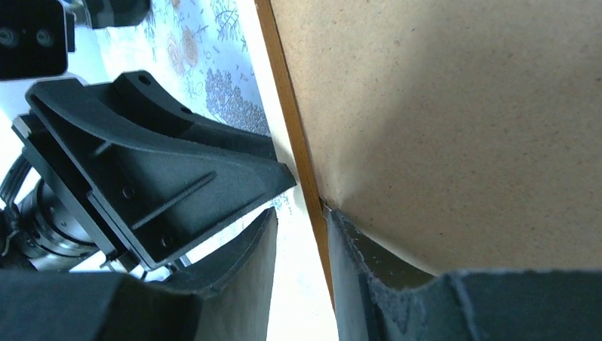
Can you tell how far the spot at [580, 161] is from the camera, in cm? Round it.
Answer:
7 centimetres
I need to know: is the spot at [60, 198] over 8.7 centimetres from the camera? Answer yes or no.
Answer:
Yes
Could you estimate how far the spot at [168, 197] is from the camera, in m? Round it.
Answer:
0.16 metres
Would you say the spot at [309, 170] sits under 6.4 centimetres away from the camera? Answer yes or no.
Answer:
No
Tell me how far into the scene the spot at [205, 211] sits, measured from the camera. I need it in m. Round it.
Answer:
0.16 metres
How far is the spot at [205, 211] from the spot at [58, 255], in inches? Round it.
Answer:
4 inches
